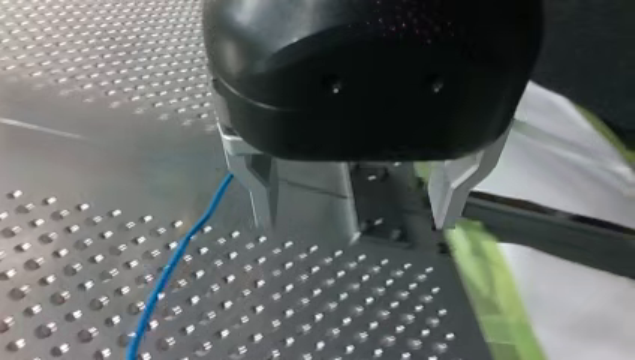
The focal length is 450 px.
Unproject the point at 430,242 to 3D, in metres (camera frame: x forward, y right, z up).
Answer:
(0.397, 0.094, -0.042)

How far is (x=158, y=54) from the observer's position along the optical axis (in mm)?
472

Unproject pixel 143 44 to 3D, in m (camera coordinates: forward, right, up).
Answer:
(0.477, -0.188, 0.157)

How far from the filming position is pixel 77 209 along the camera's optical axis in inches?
11.80

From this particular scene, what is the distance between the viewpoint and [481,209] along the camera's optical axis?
1.594 feet

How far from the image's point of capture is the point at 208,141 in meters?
0.395

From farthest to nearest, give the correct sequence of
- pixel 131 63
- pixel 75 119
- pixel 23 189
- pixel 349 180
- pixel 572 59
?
pixel 572 59 > pixel 131 63 > pixel 349 180 > pixel 75 119 > pixel 23 189

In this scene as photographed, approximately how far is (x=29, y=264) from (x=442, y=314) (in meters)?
0.273

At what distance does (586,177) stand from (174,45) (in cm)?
55.0

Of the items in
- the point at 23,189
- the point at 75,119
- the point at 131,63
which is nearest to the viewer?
the point at 23,189

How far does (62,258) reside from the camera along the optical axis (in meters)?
0.268

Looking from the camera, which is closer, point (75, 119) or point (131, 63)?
point (75, 119)

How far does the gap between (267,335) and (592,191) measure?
19.84 inches

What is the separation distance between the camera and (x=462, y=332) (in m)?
0.333

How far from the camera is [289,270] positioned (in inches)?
12.60

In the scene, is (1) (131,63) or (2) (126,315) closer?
(2) (126,315)

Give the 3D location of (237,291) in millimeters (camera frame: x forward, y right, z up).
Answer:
(292, -55, -63)

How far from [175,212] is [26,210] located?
0.294 ft

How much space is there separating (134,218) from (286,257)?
10.7cm

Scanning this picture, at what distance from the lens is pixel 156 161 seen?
355 millimetres

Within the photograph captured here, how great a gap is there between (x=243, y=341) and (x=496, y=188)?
0.352m

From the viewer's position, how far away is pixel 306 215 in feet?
1.208

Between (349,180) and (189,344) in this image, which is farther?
(349,180)
